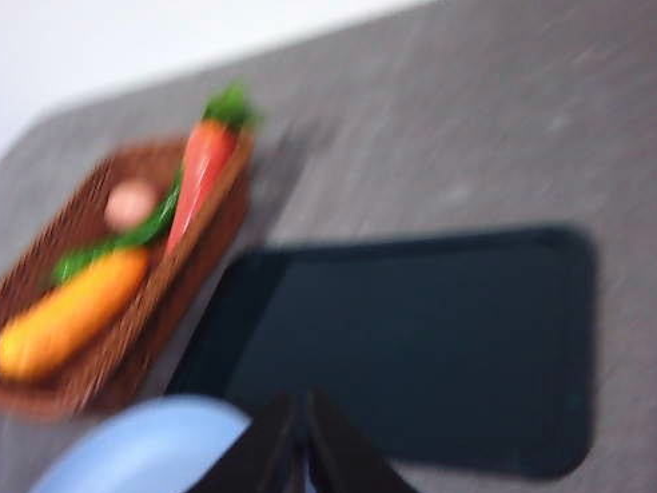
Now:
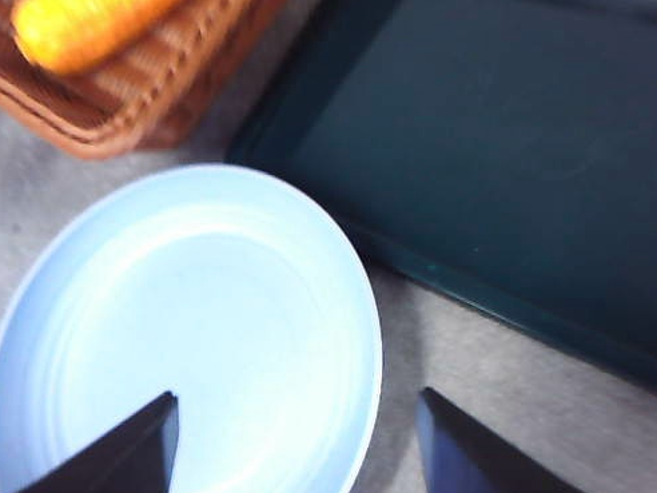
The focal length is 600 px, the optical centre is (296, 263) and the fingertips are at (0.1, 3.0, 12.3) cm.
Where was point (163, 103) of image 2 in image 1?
[104, 370]
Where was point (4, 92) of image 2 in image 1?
out of view
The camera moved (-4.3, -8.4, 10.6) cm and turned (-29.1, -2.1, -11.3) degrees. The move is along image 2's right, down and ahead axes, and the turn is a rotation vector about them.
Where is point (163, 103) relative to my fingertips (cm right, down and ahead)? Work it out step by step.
In image 1: (104, 370)
Lens distortion: small
Without the rotation = (104, 370) rotated by (29.1, 2.1, 11.3) degrees = (132, 18)
Parallax in y = 18 - 103 = -85 px
Pixels from centre = 18 - 263 = -245 px
Depth = (focal length * move down - pixels from centre * move ahead) / parallax = (600 * (-8.4) - (-245) * 10.6) / (-85) = (-5040 - (-2597)) / (-85) = -2443 / (-85) = 28.7 cm
Right of the camera = (x - centre x) * depth / focal length = (163 - 296) * 28.7 / 600 = -6.4 cm
Down from the camera = (y - centre y) * depth / focal length = (103 - 263) * 28.7 / 600 = -7.7 cm
Offset = (right, down, depth) - fingertips = (-6.4, -7.7, 28.7) - (0.1, 3.0, 12.3) = (-6.5, -10.7, 16.4) cm
If I closed now, would that point be between the fingertips? no
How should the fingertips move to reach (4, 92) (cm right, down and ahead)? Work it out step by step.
In image 1: out of view, so can't triangulate
Depth: about 31.1 cm
Right of the camera = (x - centre x) * depth / focal length = (4 - 296) * 31.1 / 600 = -15.1 cm
Down from the camera = (y - centre y) * depth / focal length = (92 - 263) * 31.1 / 600 = -8.9 cm
Offset = (right, down, depth) - fingertips = (-15.1, -8.9, 31.1) - (0.1, 3.0, 12.3) = (-15.2, -11.9, 18.8) cm
If I closed now, would that point be between the fingertips? no
